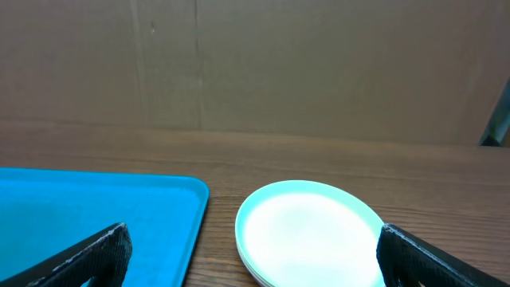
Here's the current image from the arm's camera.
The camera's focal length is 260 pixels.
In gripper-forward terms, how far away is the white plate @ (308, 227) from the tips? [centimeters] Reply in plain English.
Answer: It's 19 cm.
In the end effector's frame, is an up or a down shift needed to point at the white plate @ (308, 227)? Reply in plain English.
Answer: Shift down.
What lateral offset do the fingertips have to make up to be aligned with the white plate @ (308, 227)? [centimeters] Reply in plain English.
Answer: Something like 7 cm right.
